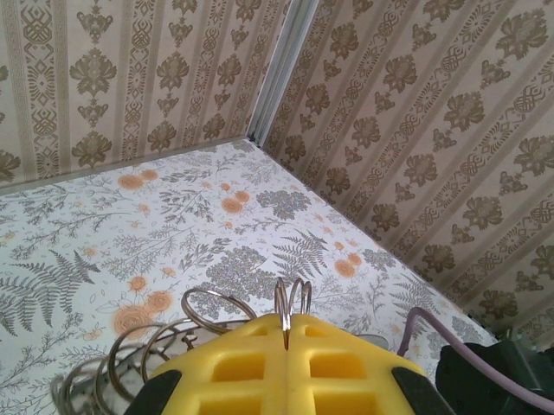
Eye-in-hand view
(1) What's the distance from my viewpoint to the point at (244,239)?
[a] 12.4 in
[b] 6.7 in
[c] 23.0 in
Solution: c
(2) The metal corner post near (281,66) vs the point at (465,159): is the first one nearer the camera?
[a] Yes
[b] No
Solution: b
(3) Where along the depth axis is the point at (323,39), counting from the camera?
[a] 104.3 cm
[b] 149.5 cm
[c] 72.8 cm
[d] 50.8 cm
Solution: c
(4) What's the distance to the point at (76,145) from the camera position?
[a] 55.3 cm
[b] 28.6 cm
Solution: a
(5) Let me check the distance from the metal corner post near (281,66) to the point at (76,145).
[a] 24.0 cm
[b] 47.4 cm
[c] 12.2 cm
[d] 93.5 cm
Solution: b
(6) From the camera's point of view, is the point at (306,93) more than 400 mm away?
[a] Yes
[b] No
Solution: a
